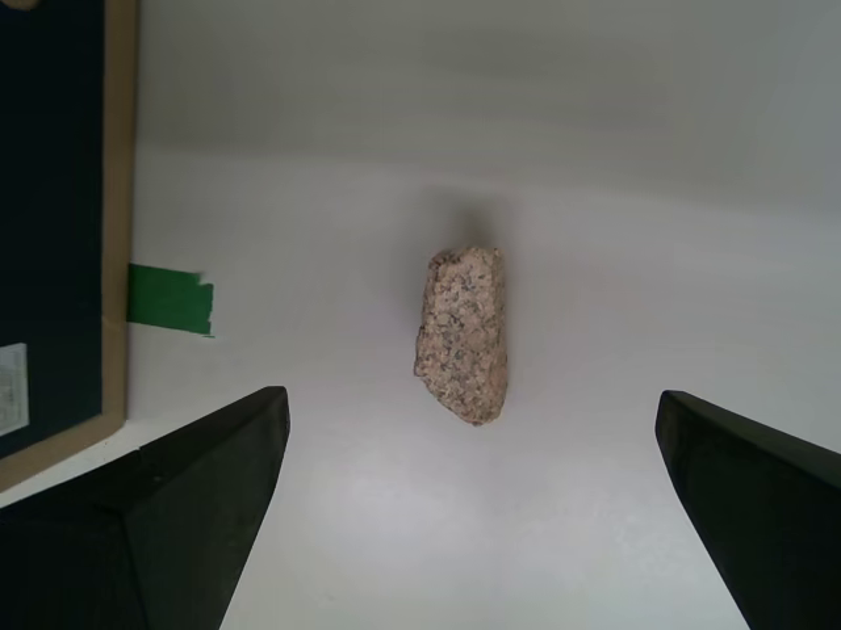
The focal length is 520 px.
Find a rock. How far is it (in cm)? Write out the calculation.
Location: (463, 355)
Edges: (460, 251), (460, 416)
Apparent span = 416 − 251 = 165 px
Physical span ≈ 5.8 cm
Distance = focal length × physical span / apparent span = 520 × 5.8 / 165 = 18.3 cm
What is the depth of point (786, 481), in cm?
7.3
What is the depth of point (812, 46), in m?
0.172
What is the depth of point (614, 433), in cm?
20.5
